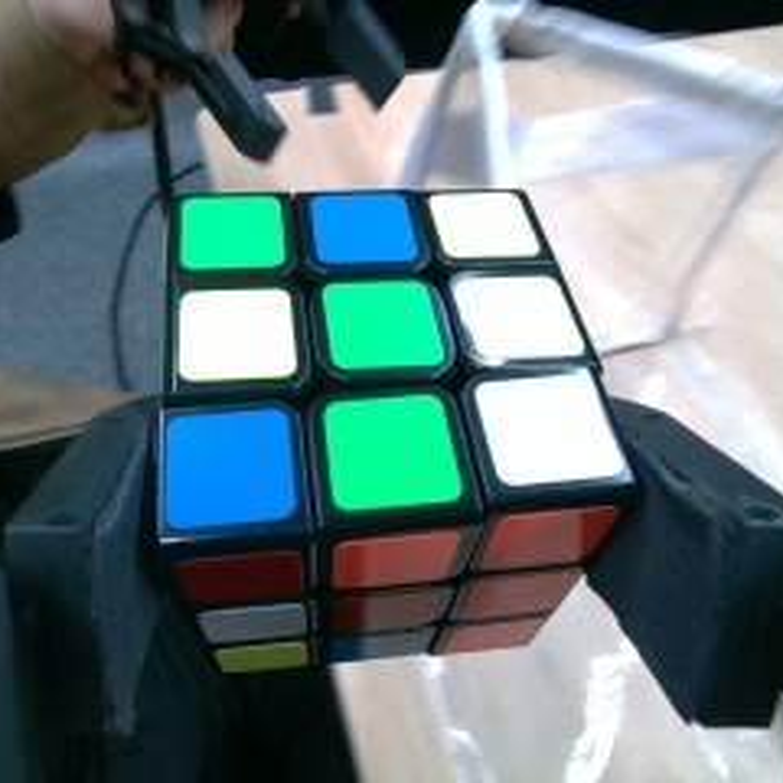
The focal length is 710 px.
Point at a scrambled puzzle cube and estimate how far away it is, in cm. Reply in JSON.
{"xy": [396, 481], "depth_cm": 8.1}
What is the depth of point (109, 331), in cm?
122.5
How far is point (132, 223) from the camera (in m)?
1.364
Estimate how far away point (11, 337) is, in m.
1.197
